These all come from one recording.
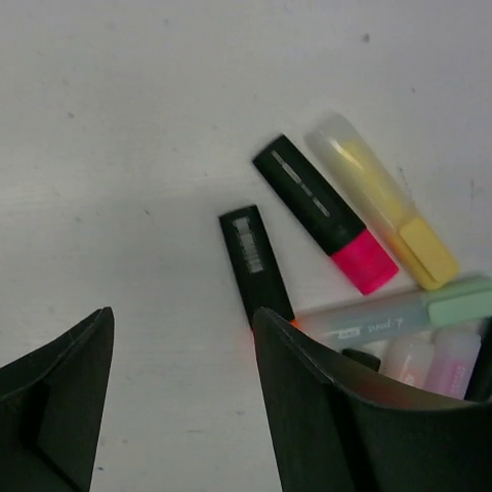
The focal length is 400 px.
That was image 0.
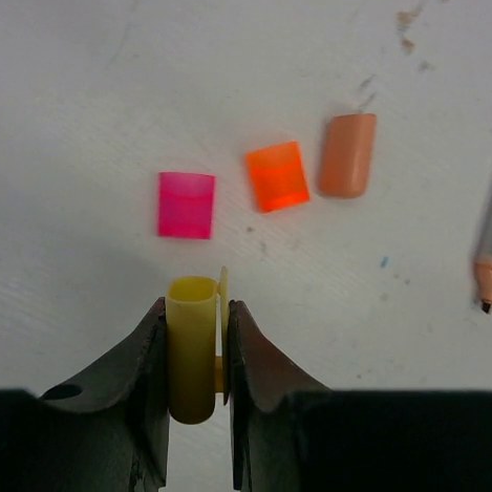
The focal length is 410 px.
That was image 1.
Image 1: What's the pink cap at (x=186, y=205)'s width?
26 mm.
